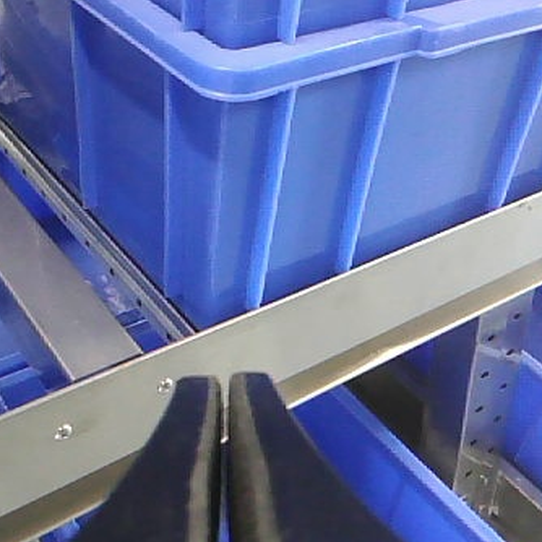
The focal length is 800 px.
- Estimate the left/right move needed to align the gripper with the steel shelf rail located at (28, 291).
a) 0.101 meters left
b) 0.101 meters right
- a)
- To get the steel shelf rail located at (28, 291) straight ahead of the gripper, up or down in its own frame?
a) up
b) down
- b)
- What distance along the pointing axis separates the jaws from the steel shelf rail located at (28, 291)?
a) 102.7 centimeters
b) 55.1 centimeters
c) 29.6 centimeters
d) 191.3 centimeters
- c)
